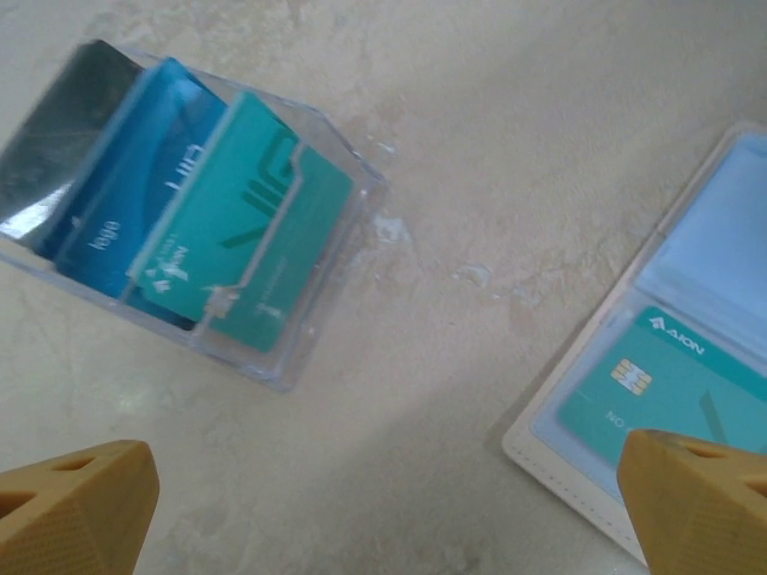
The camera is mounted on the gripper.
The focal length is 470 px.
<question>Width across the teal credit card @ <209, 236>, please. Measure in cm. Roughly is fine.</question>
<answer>Around 6 centimetres across.</answer>
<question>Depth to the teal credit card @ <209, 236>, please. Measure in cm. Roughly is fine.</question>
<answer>It's 18 centimetres away.</answer>
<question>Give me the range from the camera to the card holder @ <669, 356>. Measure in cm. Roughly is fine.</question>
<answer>The camera is 16 centimetres from the card holder @ <669, 356>.</answer>
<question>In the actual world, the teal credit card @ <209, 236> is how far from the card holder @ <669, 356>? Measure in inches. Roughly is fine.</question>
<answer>Somewhere around 7 inches.</answer>
